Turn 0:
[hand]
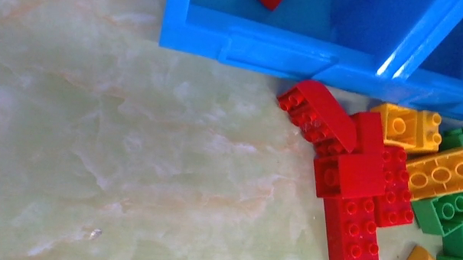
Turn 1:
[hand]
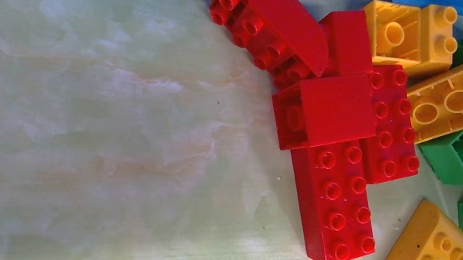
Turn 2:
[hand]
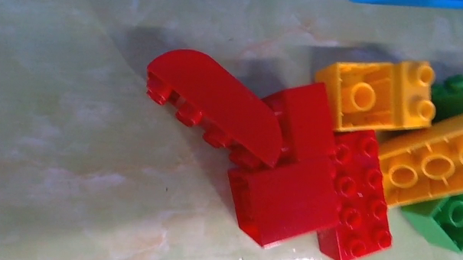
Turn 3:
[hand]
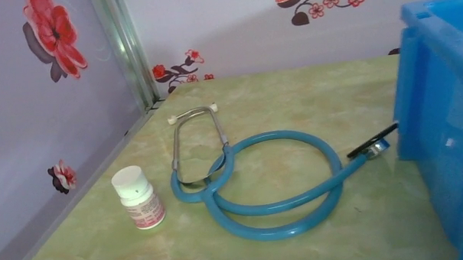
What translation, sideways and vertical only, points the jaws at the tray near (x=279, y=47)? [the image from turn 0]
right 0.034m, up 0.046m
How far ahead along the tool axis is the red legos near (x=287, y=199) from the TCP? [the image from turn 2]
around 0.036m
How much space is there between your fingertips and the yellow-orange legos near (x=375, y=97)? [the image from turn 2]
around 0.114m
